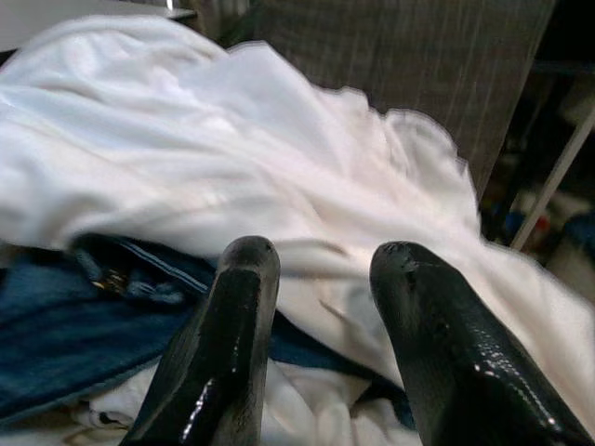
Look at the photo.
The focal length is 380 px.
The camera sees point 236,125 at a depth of 24.0 cm.
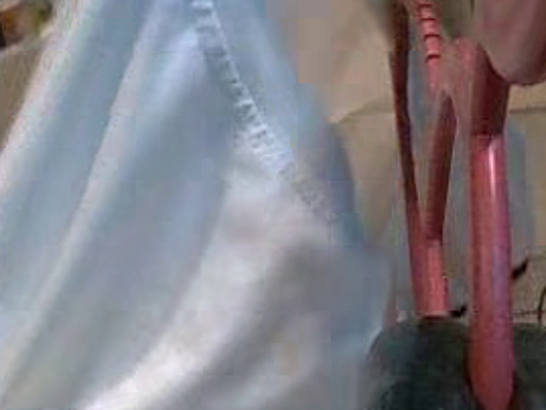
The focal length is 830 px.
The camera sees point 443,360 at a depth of 7.2 cm.
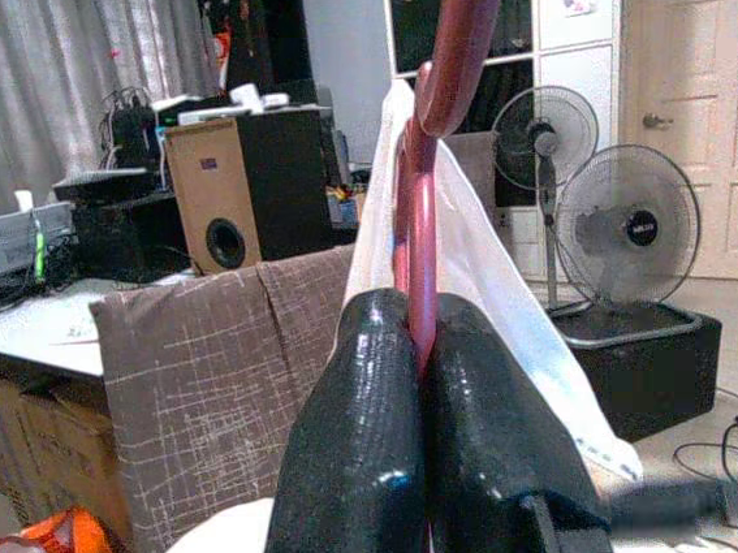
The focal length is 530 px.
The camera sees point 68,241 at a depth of 133.6 cm.
